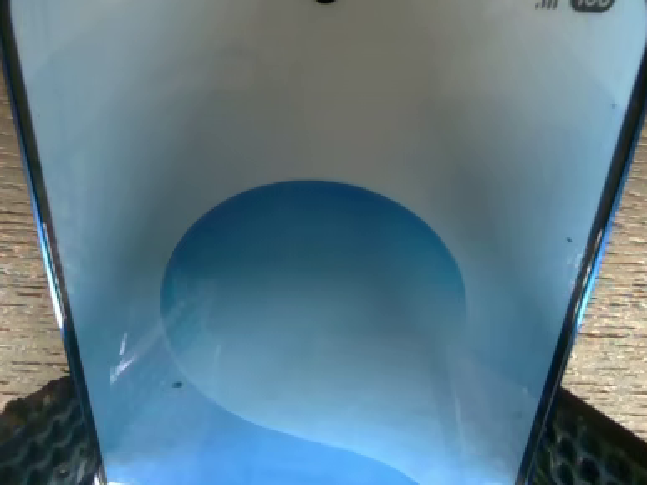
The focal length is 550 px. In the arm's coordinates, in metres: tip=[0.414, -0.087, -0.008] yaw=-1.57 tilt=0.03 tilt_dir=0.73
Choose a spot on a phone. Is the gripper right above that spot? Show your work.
Phone: at (321, 168)
Going straight down, the gripper lands at: (316, 410)
Gap right in the picture ≈ 0.001 m
Gap up in the picture ≈ 0.048 m
Picture right, in the arm's axes = (cos(yaw), sin(yaw)) = (cos(-1.57), sin(-1.57)) = (0.001, -1.000)
Picture up, in the arm's axes = (-sin(yaw), cos(yaw)) = (1.000, 0.001)
Move = gap right · picture right + gap up · picture up = 0.001 · (0.001, -1.000) + 0.048 · (1.000, 0.001) = (0.048, -0.001) m
Target = tip + move = (0.414, -0.087) + (0.048, -0.001) = (0.462, -0.088) m
Distance to move = √(0.048² + (-0.001)²) = 0.048 m
Lined up (within 0.02 m)? 0.048 ≥ 0.02, so no
